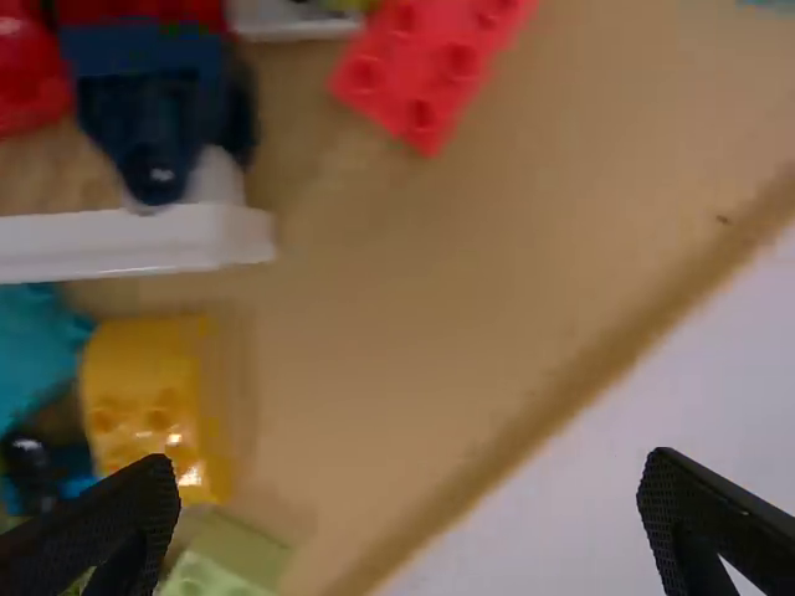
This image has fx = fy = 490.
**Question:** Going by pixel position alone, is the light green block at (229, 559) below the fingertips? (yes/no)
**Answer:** Yes.

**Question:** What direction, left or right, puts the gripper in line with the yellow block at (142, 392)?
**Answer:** Left.

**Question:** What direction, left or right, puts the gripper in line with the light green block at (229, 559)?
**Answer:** Left.

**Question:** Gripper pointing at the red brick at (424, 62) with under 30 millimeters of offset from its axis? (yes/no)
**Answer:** No.

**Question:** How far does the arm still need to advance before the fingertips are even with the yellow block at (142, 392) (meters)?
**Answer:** ~0.042 meters.

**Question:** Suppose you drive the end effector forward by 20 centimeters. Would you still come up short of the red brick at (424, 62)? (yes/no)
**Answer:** No.

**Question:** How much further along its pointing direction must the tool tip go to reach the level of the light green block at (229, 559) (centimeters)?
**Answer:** ~3.5 centimeters.

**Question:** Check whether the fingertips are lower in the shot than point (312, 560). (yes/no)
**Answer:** No.

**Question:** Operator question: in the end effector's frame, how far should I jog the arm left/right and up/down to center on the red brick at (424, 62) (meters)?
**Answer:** Right by 0.004 meters and up by 0.073 meters.

